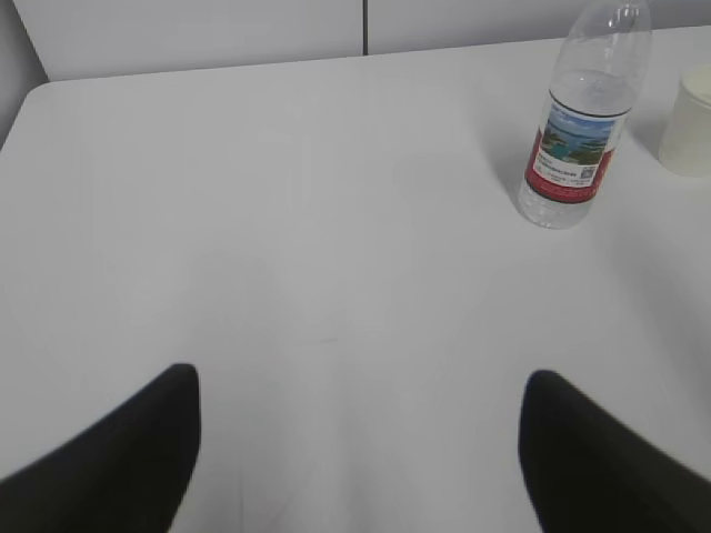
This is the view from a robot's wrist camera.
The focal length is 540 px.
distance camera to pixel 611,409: 37.2 centimetres
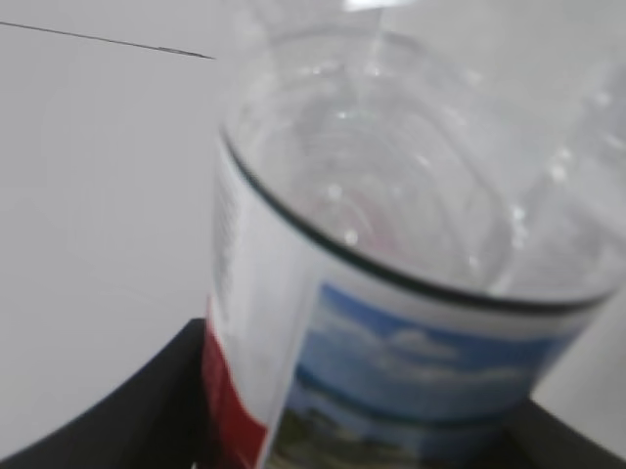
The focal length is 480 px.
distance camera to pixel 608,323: 22.8 centimetres
